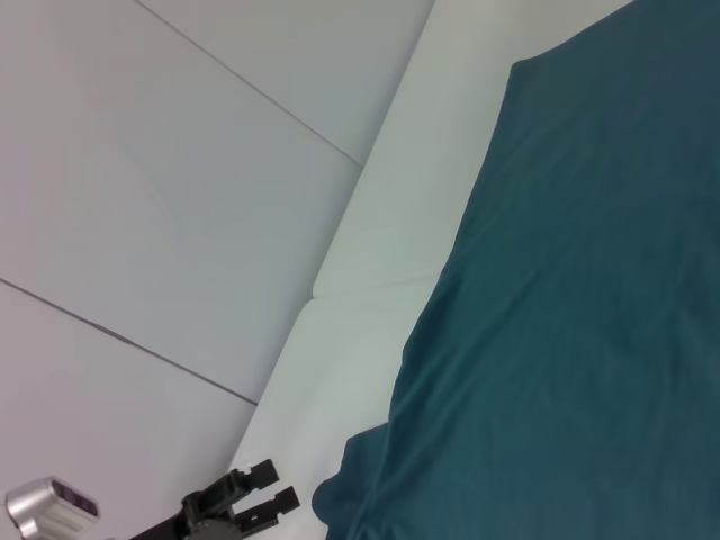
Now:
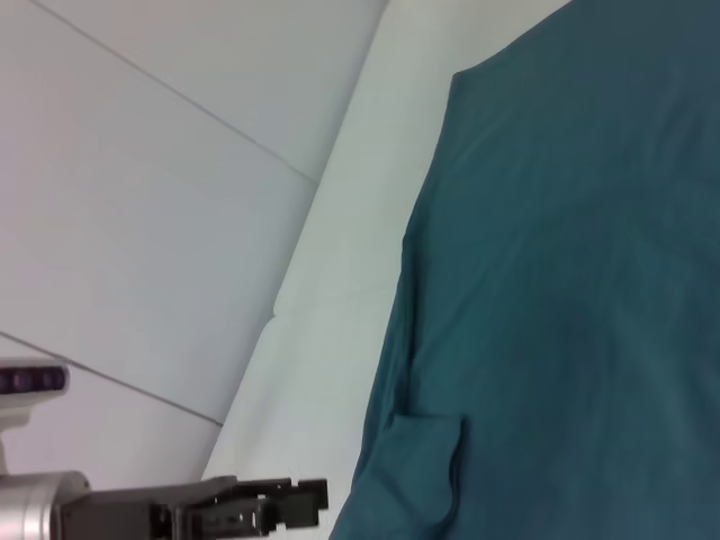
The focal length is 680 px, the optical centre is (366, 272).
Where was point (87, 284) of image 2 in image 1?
[132, 257]
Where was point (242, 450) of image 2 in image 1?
[277, 432]
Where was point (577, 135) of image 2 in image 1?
[647, 137]
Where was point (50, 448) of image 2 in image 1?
[89, 418]
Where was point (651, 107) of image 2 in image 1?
out of view
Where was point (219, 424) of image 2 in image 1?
[254, 404]
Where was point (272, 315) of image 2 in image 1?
[311, 297]
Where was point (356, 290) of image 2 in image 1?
[400, 280]
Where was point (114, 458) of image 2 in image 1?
[151, 431]
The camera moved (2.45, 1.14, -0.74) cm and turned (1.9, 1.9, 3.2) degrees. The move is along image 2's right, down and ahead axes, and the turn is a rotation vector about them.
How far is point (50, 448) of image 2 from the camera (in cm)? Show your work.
Same point in image 1: (89, 418)
Lens distortion: small
With the camera's turn undone = (89, 418) rotated by (-1.9, -1.9, -3.2) degrees = (69, 460)
Parallax in x = 69 - 50 = 19 px
Pixels from centre = 69 - 366 = -297 px
Depth = (focal length * move right - pixels from centre * move ahead) / parallax = (680 * 2.45 - (-297) * (-0.74)) / 19 = (1666 - 219.78) / 19 = 1446.22 / 19 = 76.1 cm
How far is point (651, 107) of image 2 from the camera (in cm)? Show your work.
Same point in image 1: out of view, so can't triangulate
Estimated depth ~ 49.5 cm
